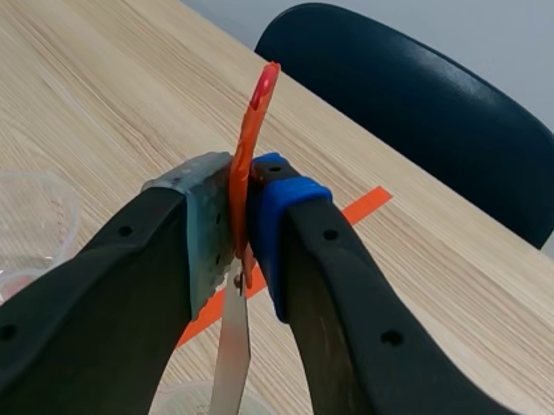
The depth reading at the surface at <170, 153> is 535 mm.
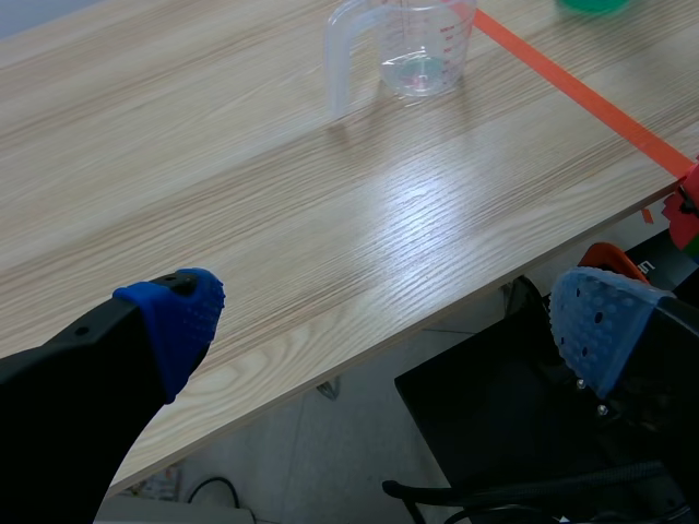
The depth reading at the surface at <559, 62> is 378 mm.
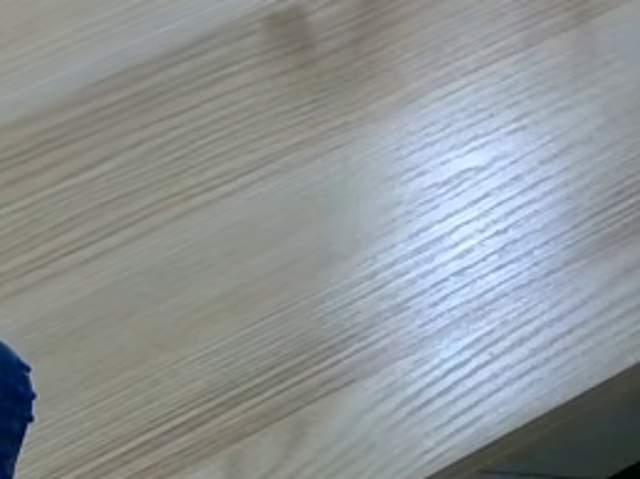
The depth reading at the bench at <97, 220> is 336 mm.
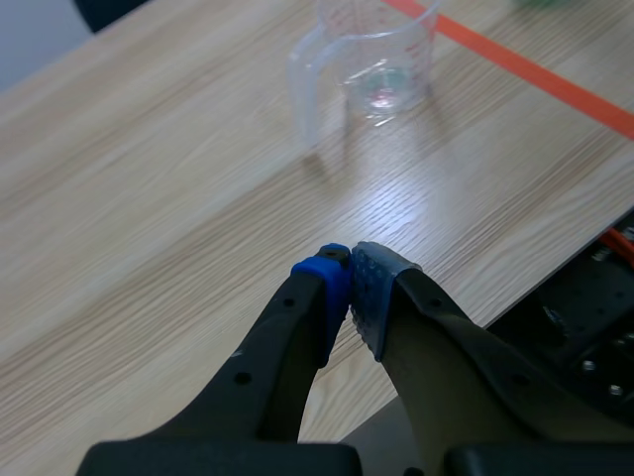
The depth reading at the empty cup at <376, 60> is 280 mm.
